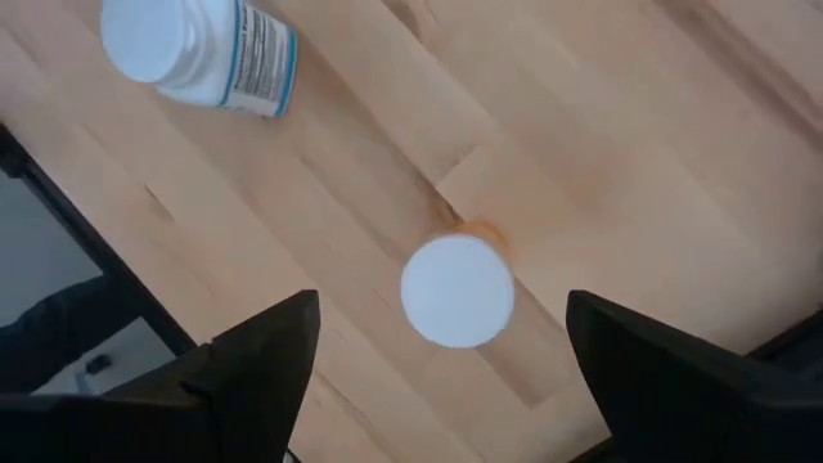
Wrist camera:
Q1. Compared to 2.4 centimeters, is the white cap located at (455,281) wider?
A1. yes

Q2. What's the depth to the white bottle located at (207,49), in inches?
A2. 6.5 inches

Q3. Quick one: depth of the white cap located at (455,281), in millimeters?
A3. 162 millimeters

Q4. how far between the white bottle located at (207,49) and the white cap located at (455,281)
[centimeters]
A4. 13.5 centimeters

